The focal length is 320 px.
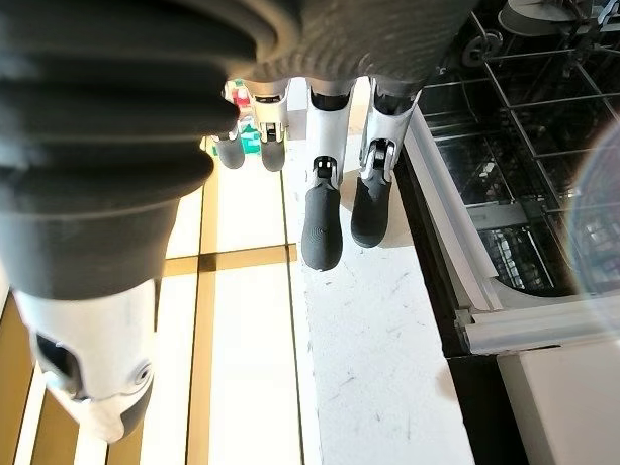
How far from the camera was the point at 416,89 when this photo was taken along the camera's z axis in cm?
10.9

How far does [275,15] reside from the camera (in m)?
0.06

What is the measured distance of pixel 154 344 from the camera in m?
0.07

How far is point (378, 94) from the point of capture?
0.11m

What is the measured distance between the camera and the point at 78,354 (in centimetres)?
6.0

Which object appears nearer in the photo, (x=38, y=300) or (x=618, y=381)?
(x=38, y=300)

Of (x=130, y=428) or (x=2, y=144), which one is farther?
(x=130, y=428)

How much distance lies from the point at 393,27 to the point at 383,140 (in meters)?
0.06

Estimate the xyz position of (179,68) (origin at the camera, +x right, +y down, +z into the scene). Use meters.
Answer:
(-0.020, -0.025, 0.049)

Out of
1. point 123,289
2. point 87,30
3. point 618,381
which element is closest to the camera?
point 87,30

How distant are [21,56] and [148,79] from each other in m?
0.01

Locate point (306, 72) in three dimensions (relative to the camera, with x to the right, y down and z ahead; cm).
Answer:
(-0.1, -3.8, 7.8)

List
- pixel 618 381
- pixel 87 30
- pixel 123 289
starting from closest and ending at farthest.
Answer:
pixel 87 30 < pixel 123 289 < pixel 618 381

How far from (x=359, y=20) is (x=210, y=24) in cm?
3.3

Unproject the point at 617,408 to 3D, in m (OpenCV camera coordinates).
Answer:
(0.109, 0.063, 0.115)

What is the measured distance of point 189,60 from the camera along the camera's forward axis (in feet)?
0.16

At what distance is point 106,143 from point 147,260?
0.072 feet

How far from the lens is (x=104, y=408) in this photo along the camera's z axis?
69mm

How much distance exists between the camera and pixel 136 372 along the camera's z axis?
0.225 ft

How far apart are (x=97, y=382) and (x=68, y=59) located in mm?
61

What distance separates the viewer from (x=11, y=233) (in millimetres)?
47
